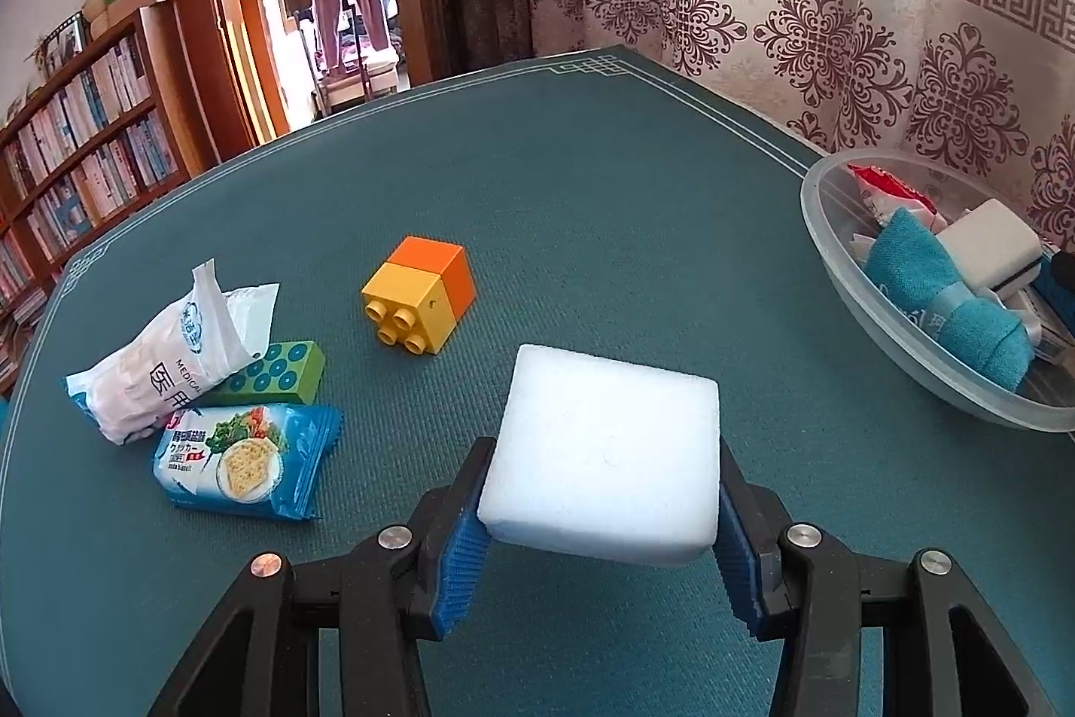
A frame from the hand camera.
Could you tell me the width of the white foam block seen at (606, 464) in m? Format: JSON
Answer:
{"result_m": 0.048}
I'm wondering how far the white foam block seen at (606, 464) is from the green brick seen at (288, 373). Use m. Format: JSON
Answer:
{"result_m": 0.156}
Which of the green brick seen at (288, 373) and the white foam block seen at (606, 464) is at the greater distance from the camera? Format: JSON
Answer:
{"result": "green brick"}
